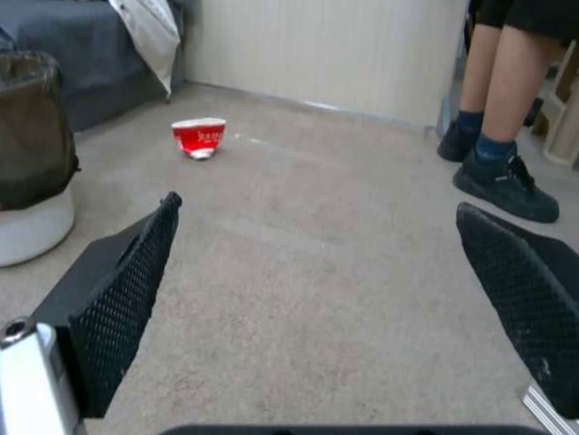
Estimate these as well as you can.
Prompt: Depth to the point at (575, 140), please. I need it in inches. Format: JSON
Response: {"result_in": 43.5}

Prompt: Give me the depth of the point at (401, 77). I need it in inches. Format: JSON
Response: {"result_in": 52.1}

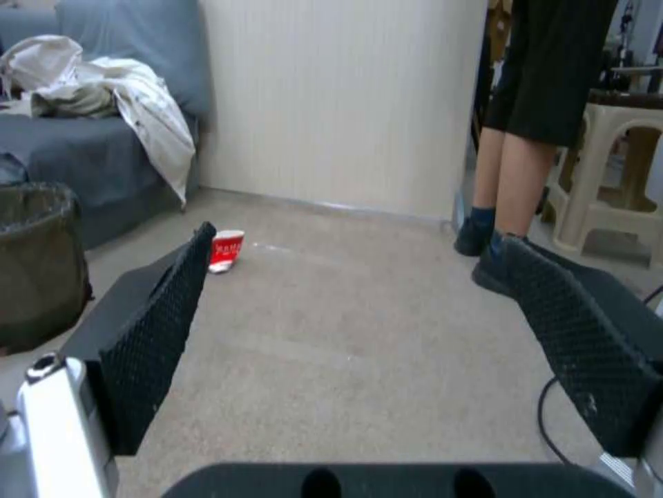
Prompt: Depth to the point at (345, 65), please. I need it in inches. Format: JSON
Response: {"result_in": 53.3}

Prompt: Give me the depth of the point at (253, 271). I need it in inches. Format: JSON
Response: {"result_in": 39.9}

